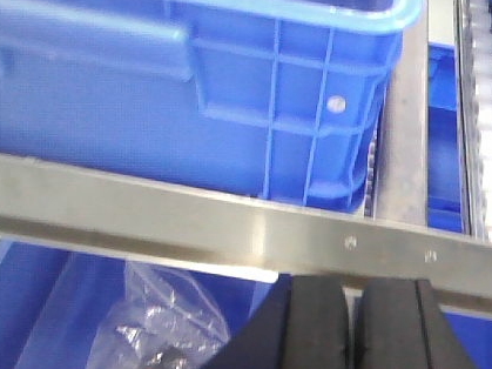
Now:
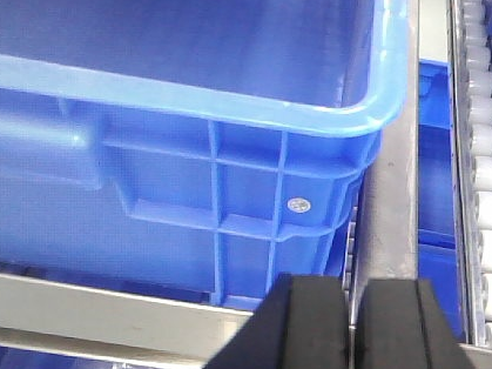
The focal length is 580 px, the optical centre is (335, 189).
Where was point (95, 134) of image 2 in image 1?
[188, 33]
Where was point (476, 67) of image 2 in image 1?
[479, 29]
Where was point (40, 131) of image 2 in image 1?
[149, 28]
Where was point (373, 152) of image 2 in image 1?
[397, 54]
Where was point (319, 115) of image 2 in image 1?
[359, 18]
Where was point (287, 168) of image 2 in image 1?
[330, 65]
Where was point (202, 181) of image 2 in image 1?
[263, 81]
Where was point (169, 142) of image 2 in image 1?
[242, 43]
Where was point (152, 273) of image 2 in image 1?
[211, 174]
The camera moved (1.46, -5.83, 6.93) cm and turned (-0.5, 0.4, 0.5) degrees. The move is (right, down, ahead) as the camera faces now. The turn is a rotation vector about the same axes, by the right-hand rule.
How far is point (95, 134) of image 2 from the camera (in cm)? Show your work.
In image 1: (188, 33)
Lens distortion: small
Without the rotation = (188, 33) rotated by (0.5, -0.4, -0.5) degrees = (182, 29)
Parallax in y = 29 - 134 = -105 px
Pixels from centre = 29 - 189 = -160 px
Depth = (focal length * move down - pixels from centre * move ahead) / parallax = (580 * (-5.83) - (-160) * 6.93) / (-105) = (-3381.4 - (-1108.8)) / (-105) = -2272.6 / (-105) = 21.6 cm
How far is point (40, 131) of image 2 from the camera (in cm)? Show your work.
In image 1: (149, 28)
Lens distortion: small
Without the rotation = (149, 28) rotated by (0.5, -0.4, -0.5) degrees = (143, 24)
Parallax in y = 24 - 131 = -107 px
Pixels from centre = 24 - 189 = -165 px
Depth = (focal length * move down - pixels from centre * move ahead) / parallax = (580 * (-5.83) - (-165) * 6.93) / (-107) = (-3381.4 - (-1143.45)) / (-107) = -2237.95 / (-107) = 20.9 cm
